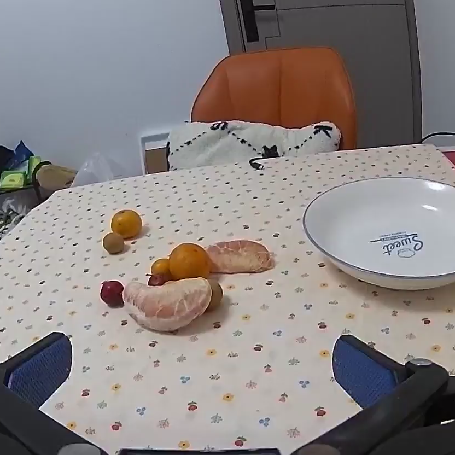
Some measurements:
Question: How about the peeled citrus segment at pixel (x=165, y=308), does it exceed 20 mm across?
Answer: yes

Question: What is the true 3D distance from the peeled citrus segment at pixel (x=165, y=308) to the red fruit at pixel (x=111, y=291)? In mm, please. A rough figure will do.
Answer: 74

Question: Which one is more distant from the lens: the white bowl or the peeled citrus segment at pixel (x=165, y=308)?
Answer: white bowl

